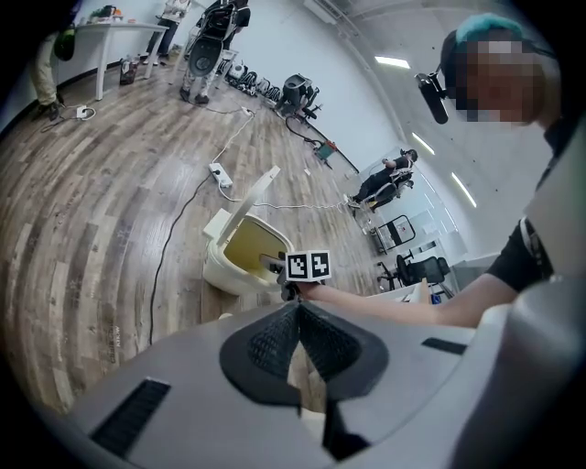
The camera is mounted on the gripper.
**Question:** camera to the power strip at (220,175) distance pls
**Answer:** 89.0 cm.

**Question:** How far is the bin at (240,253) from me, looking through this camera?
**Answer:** 57.7 cm.

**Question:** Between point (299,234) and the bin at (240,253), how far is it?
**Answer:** 72.3 cm.

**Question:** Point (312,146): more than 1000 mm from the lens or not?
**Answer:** Yes.

